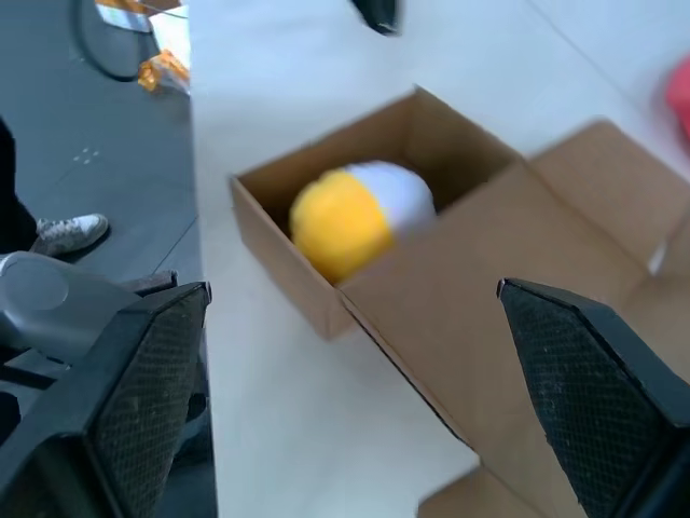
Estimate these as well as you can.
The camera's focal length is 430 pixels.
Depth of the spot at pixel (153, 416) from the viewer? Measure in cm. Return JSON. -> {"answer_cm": 7}
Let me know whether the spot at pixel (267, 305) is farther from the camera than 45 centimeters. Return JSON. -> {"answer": false}
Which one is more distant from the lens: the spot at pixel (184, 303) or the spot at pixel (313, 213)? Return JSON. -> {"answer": "spot at pixel (313, 213)"}
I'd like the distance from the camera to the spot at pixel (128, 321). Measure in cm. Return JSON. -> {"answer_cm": 7}
